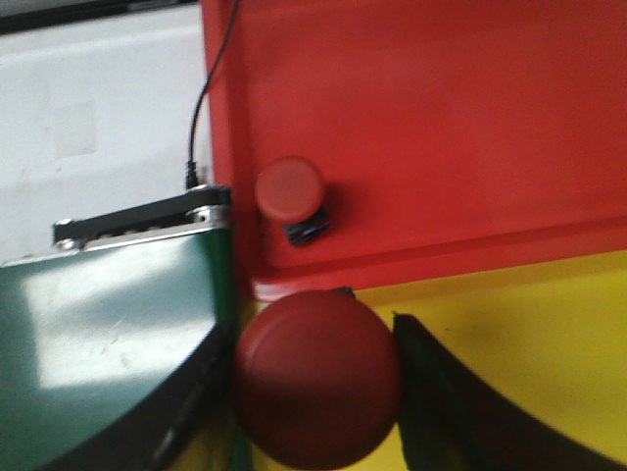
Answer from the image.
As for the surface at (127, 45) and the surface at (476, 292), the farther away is the surface at (127, 45).
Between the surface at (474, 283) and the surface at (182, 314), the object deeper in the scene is the surface at (474, 283).
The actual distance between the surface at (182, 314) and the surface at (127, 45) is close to 23.4 cm.
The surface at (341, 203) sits 33.8 cm from the camera.
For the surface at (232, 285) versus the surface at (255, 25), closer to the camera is the surface at (232, 285).
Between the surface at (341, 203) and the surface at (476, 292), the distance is 10.7 cm.
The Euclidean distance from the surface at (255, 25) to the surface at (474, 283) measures 25.0 cm.
